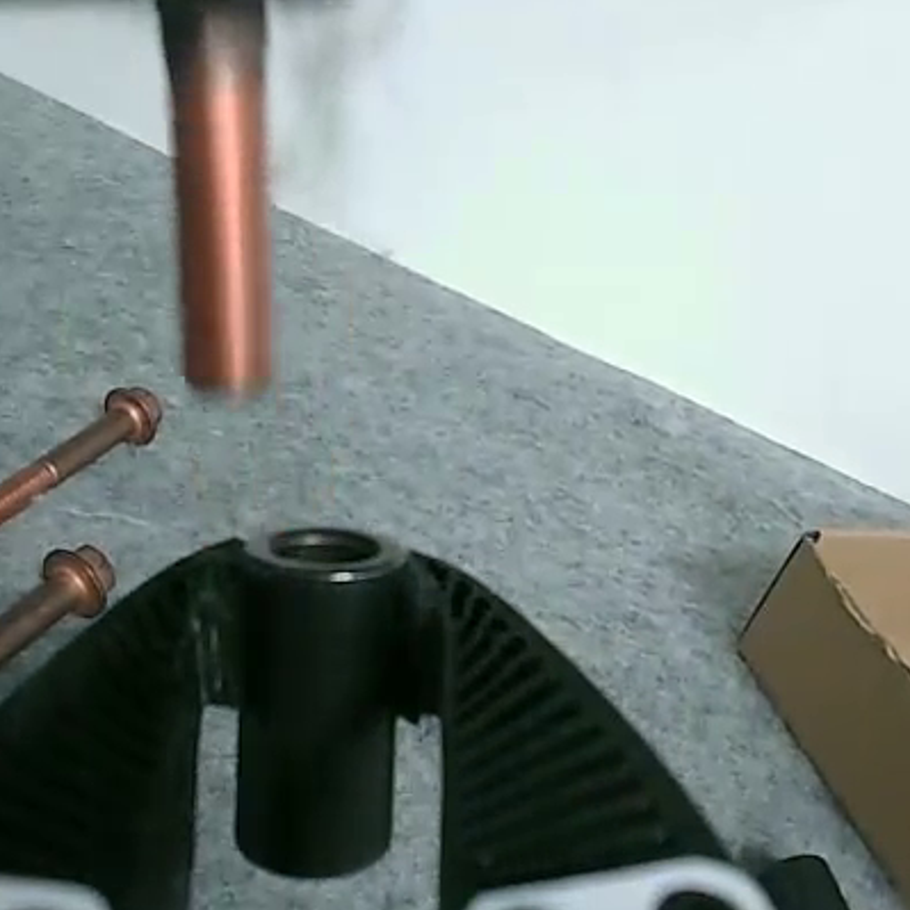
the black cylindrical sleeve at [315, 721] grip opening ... 0.7 inches.
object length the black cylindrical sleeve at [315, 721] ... 1.5 inches.
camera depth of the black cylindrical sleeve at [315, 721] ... 4.5 inches.
